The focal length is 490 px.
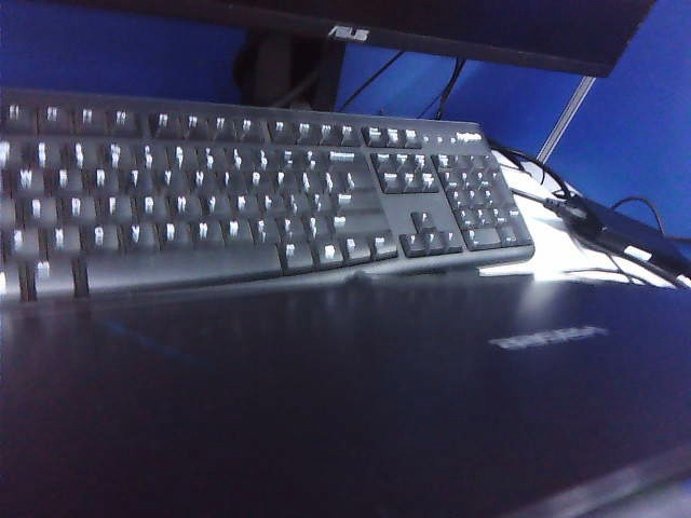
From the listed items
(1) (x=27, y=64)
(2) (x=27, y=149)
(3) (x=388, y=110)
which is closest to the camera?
(2) (x=27, y=149)

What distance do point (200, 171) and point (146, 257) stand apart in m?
0.072

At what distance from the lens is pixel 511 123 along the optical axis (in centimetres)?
71.2

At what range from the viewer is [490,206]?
435 millimetres

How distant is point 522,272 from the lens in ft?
1.419

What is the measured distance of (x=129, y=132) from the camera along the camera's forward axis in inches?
12.36

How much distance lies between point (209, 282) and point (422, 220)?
17.6 cm

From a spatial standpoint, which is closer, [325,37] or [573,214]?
[325,37]

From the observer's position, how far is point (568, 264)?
1.510 ft

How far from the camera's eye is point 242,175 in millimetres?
335

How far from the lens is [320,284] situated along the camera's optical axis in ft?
1.076

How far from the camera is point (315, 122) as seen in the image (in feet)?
1.274

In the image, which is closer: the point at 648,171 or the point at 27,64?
the point at 27,64

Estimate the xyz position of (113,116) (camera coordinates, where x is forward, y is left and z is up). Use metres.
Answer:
(0.314, 0.153, 0.092)

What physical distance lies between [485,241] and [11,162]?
0.332 meters

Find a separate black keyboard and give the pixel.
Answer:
(248, 194)

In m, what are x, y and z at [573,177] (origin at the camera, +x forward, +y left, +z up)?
(0.764, -0.340, 0.129)

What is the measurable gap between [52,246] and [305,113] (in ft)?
0.672
